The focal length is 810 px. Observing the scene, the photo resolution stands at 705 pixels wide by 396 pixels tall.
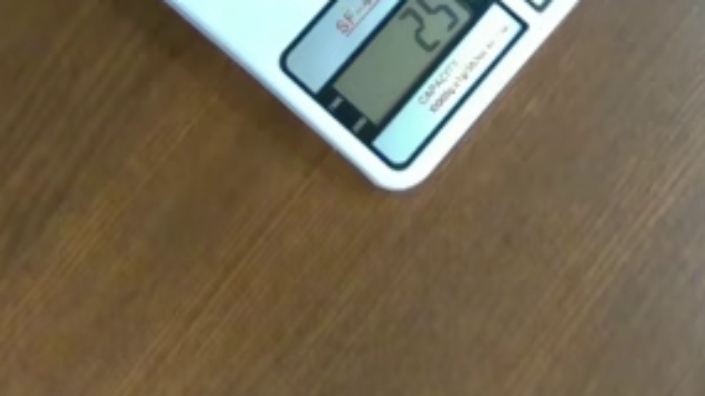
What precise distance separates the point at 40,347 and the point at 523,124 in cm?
18.6

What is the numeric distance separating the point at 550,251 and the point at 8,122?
198mm

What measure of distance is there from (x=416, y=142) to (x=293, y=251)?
57 mm

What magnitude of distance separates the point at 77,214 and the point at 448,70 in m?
0.139

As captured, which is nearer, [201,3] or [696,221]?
[201,3]

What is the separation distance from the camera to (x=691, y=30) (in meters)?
0.296

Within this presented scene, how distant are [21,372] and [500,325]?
16.6 cm

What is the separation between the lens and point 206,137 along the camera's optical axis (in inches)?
11.19

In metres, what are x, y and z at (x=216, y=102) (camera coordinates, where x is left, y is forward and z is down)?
(0.049, 0.286, -0.034)

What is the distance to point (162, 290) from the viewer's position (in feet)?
0.910

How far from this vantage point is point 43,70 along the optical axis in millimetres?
285

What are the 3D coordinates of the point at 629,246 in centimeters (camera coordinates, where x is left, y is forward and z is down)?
(-9.5, 28.6, 1.7)

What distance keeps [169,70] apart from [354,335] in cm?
11.5

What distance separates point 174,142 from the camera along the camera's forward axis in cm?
28.3

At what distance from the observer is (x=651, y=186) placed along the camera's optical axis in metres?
0.289

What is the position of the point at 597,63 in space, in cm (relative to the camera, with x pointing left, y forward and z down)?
(-8.7, 29.3, -4.9)

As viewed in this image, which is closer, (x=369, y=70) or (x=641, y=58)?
(x=369, y=70)

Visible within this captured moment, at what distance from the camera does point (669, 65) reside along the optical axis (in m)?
0.294

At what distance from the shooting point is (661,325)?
28.4cm

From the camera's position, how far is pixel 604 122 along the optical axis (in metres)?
0.291
